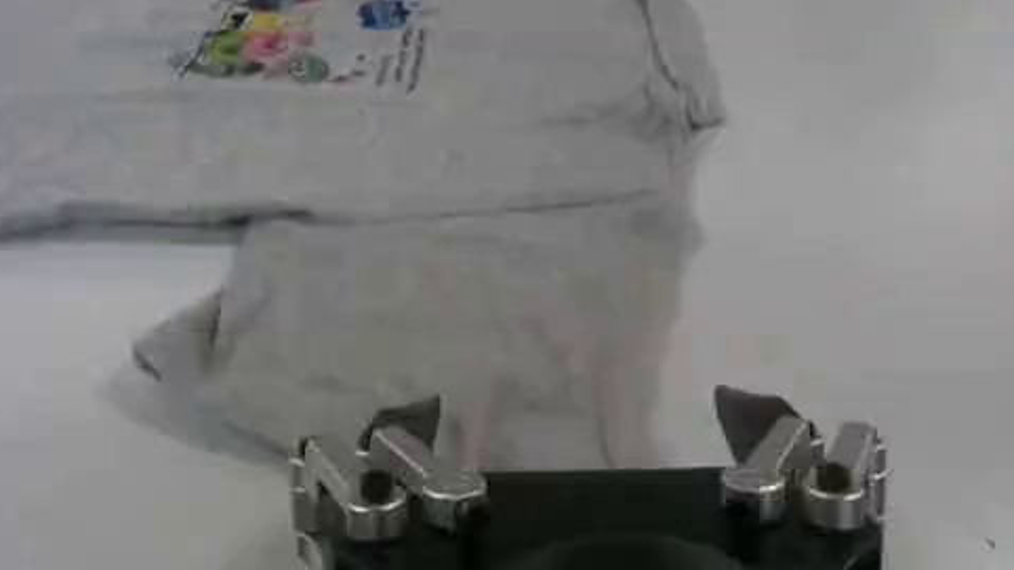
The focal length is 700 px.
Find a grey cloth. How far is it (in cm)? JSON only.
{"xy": [503, 314], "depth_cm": 27.8}
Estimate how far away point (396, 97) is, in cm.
40.0
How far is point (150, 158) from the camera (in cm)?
33.9
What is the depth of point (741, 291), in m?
0.30
